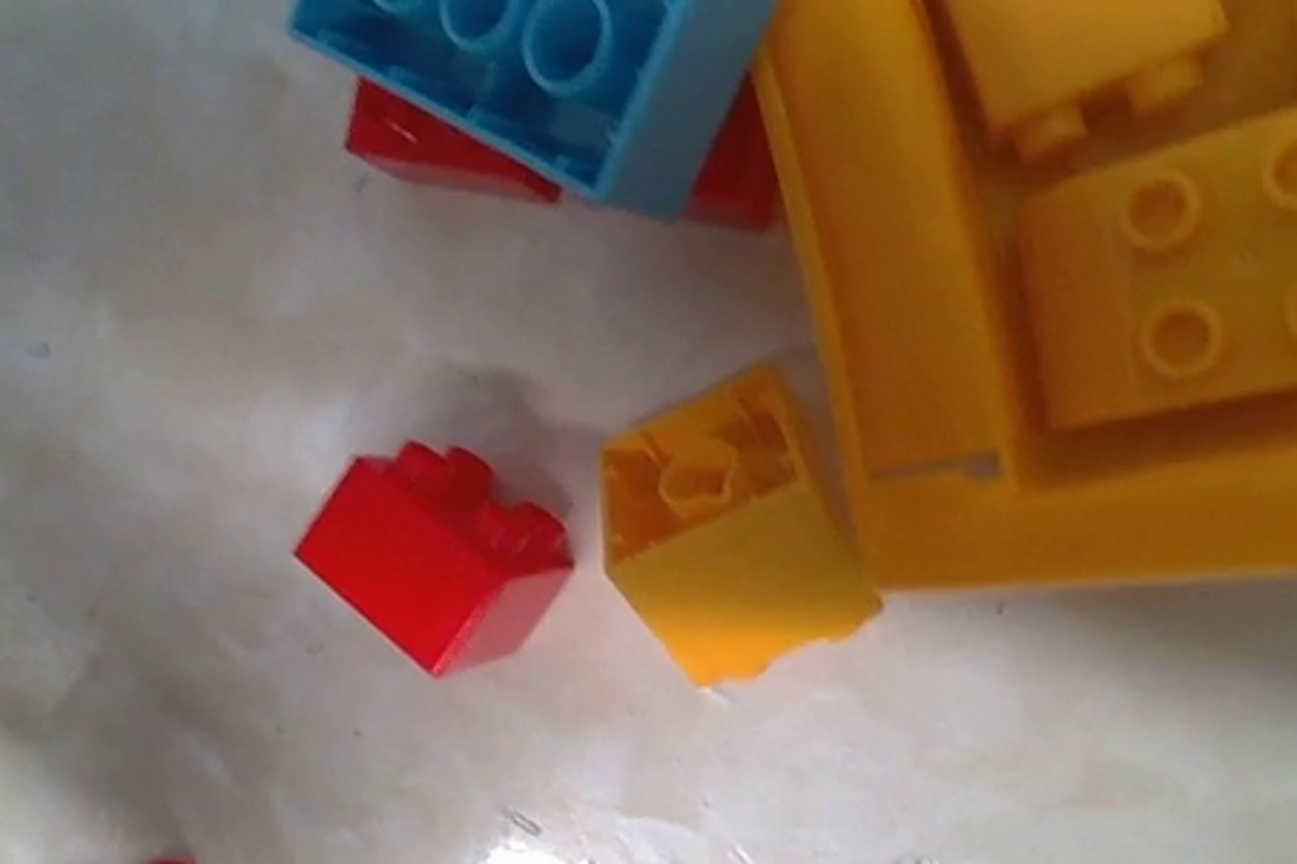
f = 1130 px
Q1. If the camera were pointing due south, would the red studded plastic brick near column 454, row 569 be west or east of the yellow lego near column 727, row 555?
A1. East.

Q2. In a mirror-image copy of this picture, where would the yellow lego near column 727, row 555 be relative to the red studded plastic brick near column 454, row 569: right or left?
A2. Left.

